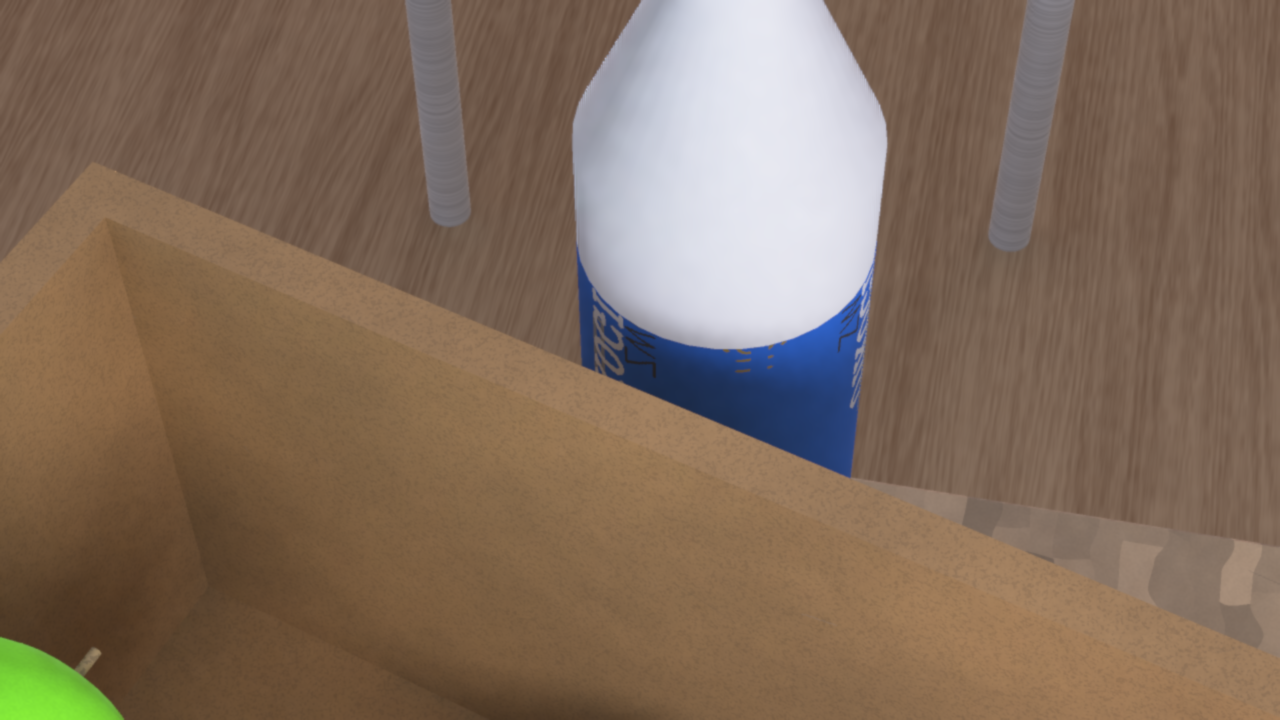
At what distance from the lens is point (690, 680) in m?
0.599

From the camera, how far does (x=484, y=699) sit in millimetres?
668

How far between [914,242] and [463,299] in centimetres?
30.6

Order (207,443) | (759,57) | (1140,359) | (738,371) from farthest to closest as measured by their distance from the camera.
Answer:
(1140,359), (207,443), (738,371), (759,57)

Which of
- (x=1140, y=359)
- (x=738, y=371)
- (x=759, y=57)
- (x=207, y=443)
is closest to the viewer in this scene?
(x=759, y=57)

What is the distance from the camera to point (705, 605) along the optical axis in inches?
22.34

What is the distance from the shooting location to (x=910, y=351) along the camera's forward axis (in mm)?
1527

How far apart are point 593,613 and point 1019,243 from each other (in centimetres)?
102.1

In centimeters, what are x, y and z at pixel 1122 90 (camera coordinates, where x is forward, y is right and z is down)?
(167.1, 34.4, -19.2)

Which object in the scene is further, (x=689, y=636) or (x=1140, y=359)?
(x=1140, y=359)

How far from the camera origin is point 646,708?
0.622 meters

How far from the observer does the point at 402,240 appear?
1.589 meters

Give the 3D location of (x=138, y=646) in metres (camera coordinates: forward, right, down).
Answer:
(0.677, -0.145, 0.083)

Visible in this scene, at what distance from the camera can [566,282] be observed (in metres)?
1.565

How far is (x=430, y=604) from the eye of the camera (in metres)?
0.640

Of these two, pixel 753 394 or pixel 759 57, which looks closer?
pixel 759 57

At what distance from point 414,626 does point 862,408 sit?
0.869m

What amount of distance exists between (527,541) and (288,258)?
9.3 cm

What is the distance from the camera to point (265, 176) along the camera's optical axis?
162.6 cm

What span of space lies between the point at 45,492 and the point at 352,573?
3.65 inches

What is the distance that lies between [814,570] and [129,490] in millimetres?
207

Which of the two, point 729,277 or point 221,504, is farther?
point 221,504

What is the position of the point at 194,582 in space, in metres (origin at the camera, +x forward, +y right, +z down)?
(0.695, -0.132, 0.066)
